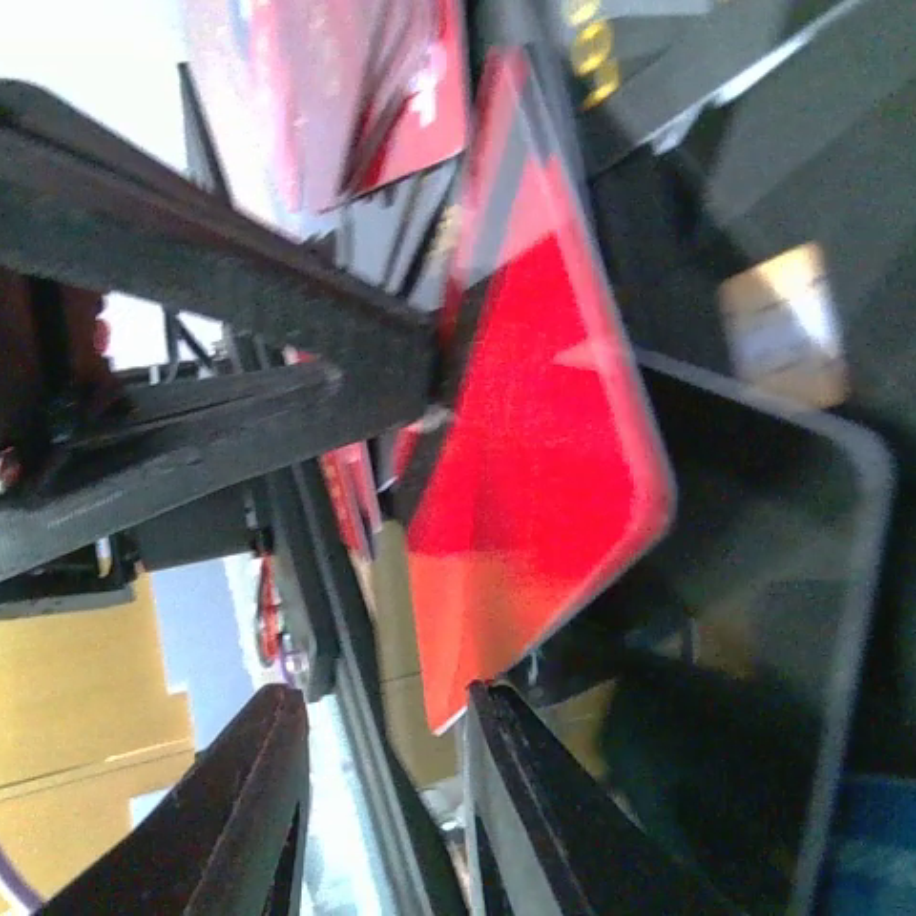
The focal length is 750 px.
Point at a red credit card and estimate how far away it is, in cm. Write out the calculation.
Location: (544, 491)
Edge pixels: (495, 56), (551, 632)
Apparent size = √((551 − 495)² + (632 − 56)²) = 579 px
Actual size ≈ 6.2 cm
Distance = focal length × actual size / apparent size = 750 × 6.2 / 579 = 8.0 cm
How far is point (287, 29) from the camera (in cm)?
15.2
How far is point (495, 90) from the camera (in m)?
0.076
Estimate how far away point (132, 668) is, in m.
3.246
